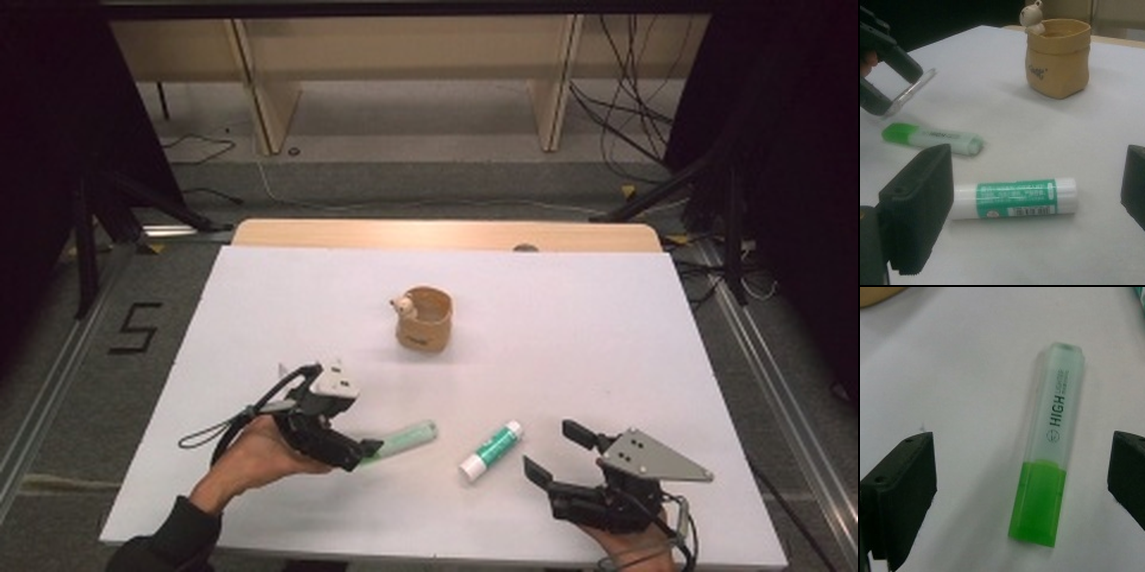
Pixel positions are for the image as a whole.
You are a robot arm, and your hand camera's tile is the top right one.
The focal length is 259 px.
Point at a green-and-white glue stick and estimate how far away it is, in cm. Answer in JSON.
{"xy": [1012, 198], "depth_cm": 18.2}
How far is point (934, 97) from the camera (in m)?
0.369
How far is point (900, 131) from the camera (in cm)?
28.3
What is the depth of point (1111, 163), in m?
0.232
